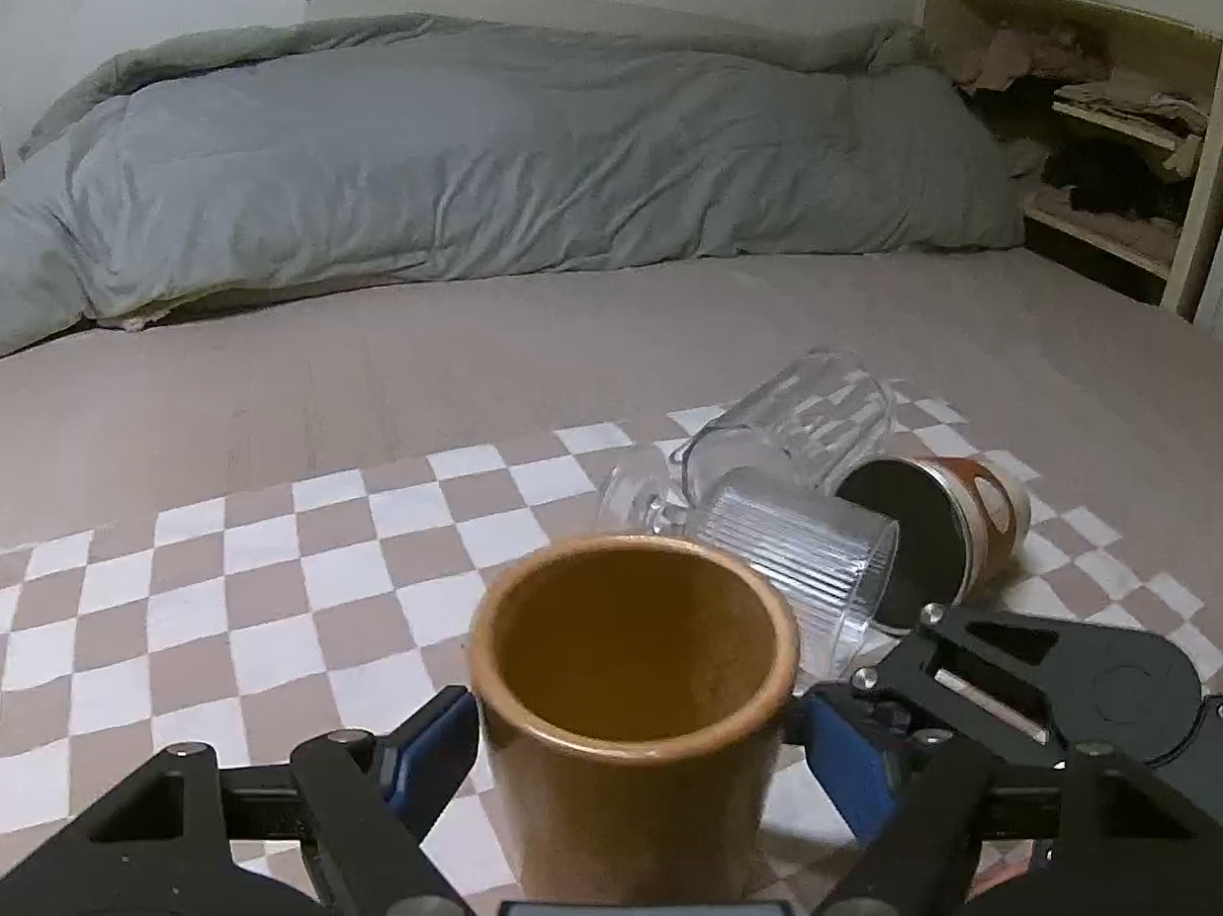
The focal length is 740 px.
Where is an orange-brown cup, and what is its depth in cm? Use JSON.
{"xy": [631, 666], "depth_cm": 17.8}
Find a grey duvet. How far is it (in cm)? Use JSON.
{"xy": [367, 149], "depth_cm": 81.7}
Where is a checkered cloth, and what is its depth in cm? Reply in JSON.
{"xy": [262, 622], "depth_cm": 29.9}
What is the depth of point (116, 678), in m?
0.258
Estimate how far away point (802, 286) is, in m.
1.004
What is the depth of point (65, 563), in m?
0.304
